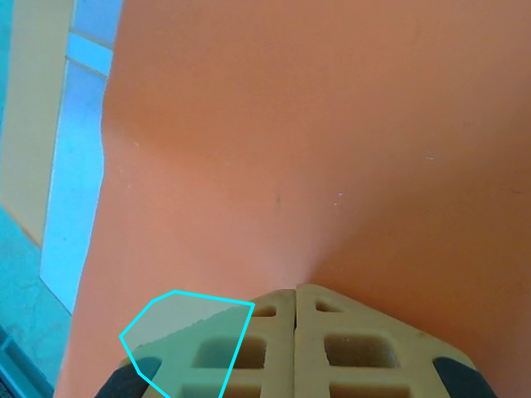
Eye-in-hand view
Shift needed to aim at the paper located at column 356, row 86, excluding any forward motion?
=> right 1.1cm and up 4.4cm
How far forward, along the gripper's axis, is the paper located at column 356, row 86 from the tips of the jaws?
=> around 1.6cm
